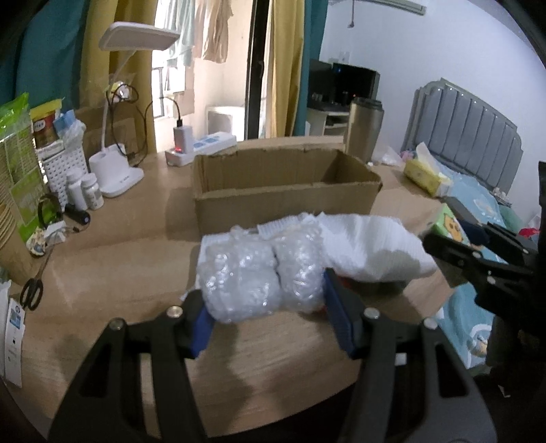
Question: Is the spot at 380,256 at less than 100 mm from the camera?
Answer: No

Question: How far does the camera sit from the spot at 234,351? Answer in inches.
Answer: 6.0 in

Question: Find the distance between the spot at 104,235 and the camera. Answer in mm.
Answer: 236 mm

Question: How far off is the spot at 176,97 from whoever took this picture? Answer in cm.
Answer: 193.9 cm

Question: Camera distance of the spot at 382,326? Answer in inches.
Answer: 2.5 in

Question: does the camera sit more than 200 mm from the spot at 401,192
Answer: Yes

